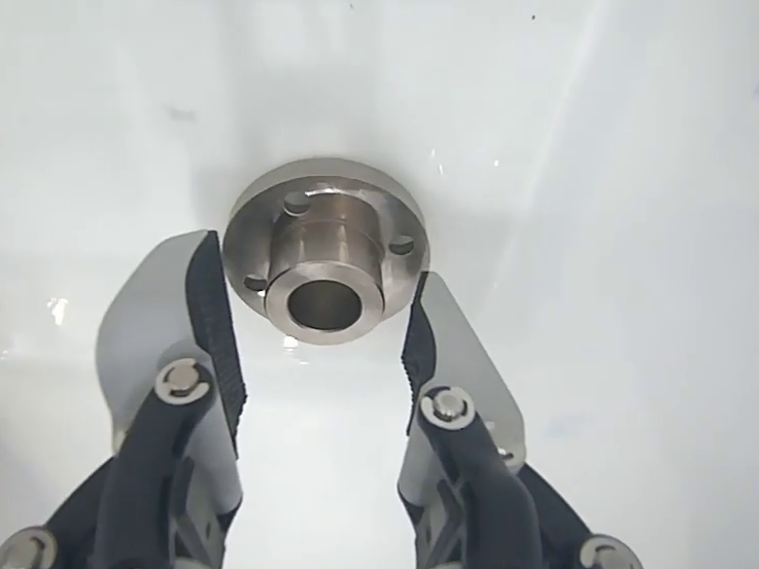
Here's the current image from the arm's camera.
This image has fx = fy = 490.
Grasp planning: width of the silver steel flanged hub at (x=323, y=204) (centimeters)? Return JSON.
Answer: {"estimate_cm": 5.2}
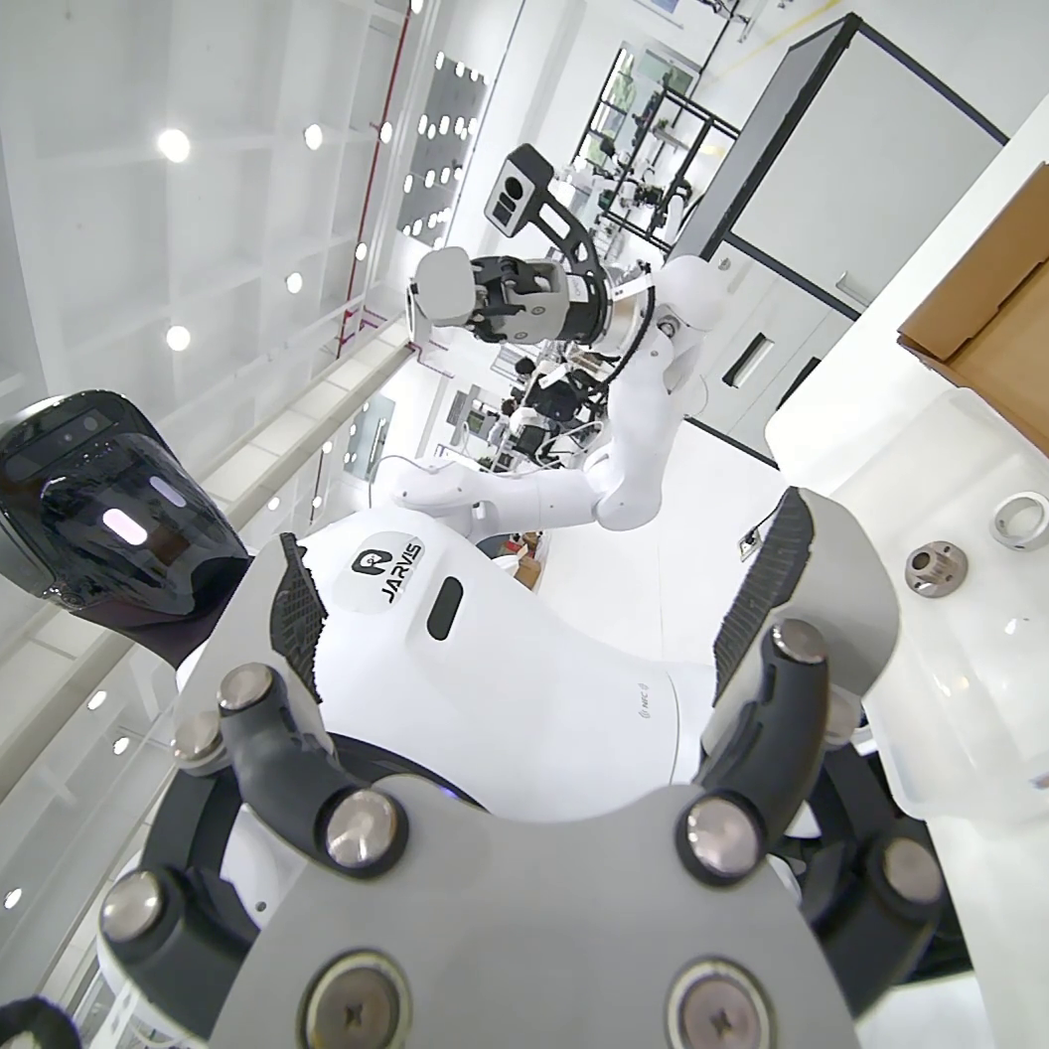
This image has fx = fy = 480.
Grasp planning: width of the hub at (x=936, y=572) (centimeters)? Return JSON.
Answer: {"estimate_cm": 5.5}
